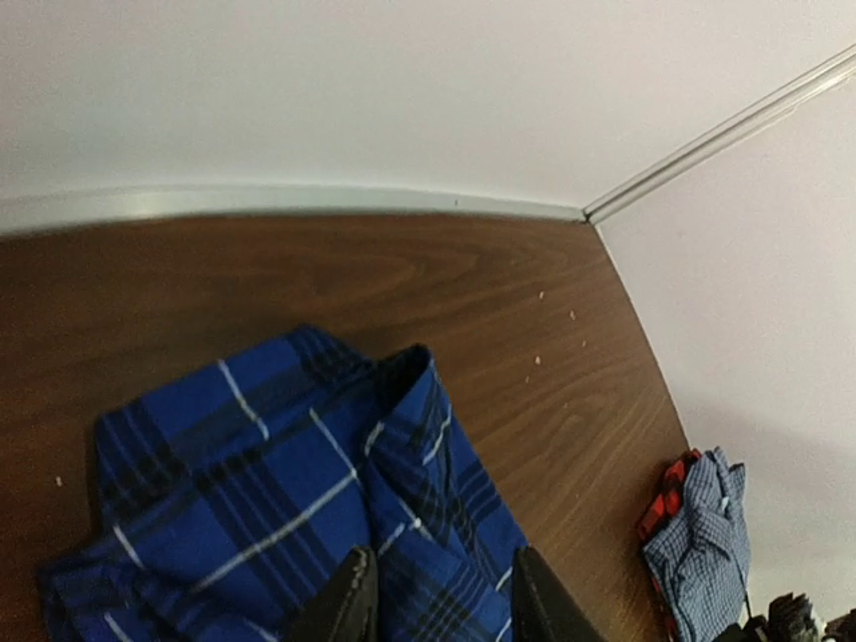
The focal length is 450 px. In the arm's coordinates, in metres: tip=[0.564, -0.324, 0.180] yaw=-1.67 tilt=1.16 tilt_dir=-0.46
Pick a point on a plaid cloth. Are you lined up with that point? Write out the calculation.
Plaid cloth: pixel (301, 451)
Going straight down, the gripper lands at: (264, 574)
Error right in the image ≈ 0.009 m
Error up in the image ≈ 0.065 m
Image right, in the arm's axes = (cos(yaw), sin(yaw)) = (cos(-1.67), sin(-1.67)) = (-0.099, -0.995)
Image up, in the arm's axes = (-sin(yaw), cos(yaw)) = (0.995, -0.099)
Move = error right × image right + error up × image up = 0.009 × (-0.099, -0.995) + 0.065 × (0.995, -0.099) = (0.064, -0.015) m
New position = tip + move = (0.564, -0.324) + (0.064, -0.015) = (0.628, -0.339) m
Distance to move = √(0.064² + (-0.015)²) = 0.066 m
Lined up (within 0.02 m)? 0.066 ≥ 0.02, so no
